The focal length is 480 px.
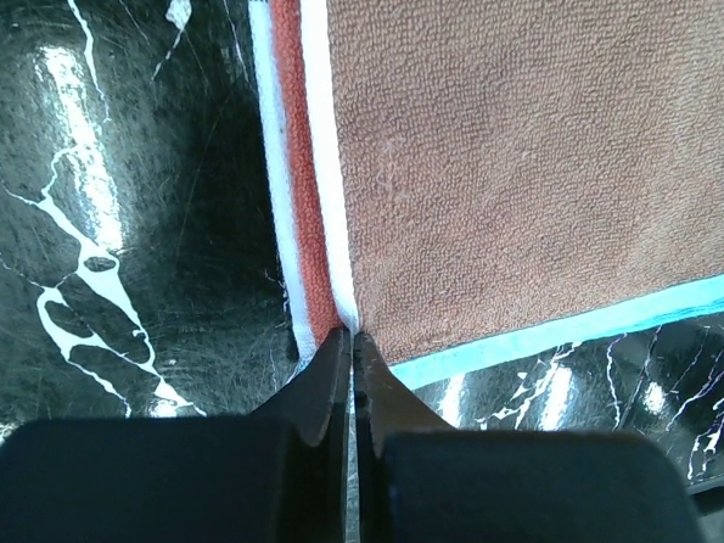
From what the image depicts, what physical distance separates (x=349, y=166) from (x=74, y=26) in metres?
0.068

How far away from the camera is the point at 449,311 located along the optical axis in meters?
0.162

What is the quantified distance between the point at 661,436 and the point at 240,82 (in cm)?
27.2

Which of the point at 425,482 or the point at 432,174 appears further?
the point at 432,174

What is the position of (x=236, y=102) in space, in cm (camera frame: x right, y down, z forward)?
(-3.1, -4.1, 11.7)

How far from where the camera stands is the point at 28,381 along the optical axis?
13.4 centimetres

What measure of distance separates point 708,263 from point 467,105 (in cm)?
13.3

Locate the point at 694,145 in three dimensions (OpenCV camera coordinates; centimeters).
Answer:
(11.2, -4.2, 16.0)

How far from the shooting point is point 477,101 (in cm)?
13.1

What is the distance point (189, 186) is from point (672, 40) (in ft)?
0.473

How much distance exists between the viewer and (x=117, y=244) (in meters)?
0.124

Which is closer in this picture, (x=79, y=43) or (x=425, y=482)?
(x=425, y=482)

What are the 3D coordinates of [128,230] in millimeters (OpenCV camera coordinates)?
(-61, -11, 123)

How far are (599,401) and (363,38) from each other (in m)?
0.193

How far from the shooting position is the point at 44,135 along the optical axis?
0.355 ft

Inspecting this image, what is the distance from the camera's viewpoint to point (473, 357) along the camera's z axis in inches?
6.94

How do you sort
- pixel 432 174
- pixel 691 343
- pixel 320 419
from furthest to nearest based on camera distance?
pixel 691 343 → pixel 432 174 → pixel 320 419

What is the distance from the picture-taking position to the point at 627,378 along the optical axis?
0.716ft

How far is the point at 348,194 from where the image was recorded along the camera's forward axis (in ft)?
0.434

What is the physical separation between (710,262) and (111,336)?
22.1cm

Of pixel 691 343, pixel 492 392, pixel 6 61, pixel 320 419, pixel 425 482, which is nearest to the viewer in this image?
pixel 425 482

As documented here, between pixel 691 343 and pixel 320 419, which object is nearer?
pixel 320 419

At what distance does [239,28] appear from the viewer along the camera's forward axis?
0.360 feet
